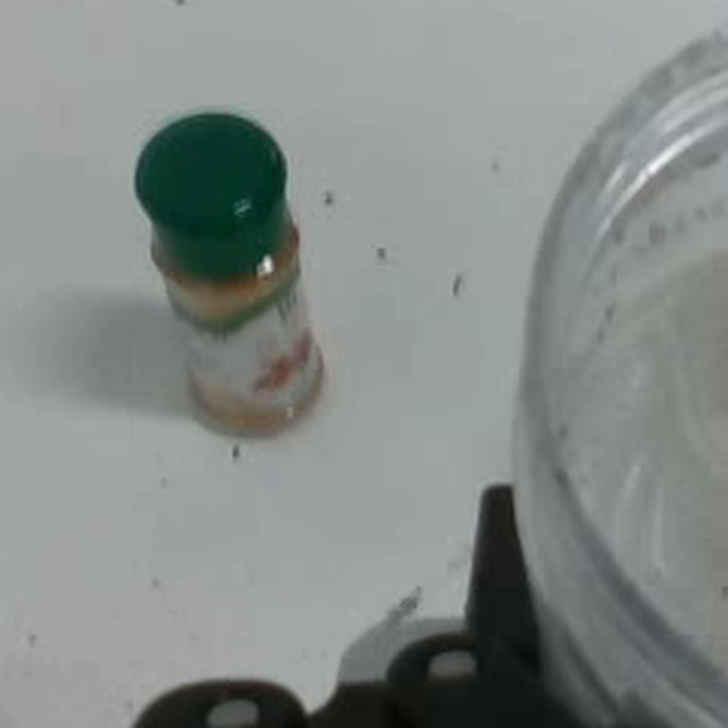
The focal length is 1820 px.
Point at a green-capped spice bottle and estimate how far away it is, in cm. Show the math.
Location: (212, 164)
Endpoints: (166, 286), (297, 262)
Size in the image = sqrt((297 - 166)**2 + (286 - 262)**2) = 133 px
Physical size ~ 3.3 cm
Depth = focal length * physical size / size in the image = 1820 * 3.3 / 133 = 45.2 cm
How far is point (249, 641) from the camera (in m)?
0.48
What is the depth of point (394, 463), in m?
0.51
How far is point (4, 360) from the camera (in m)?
0.52
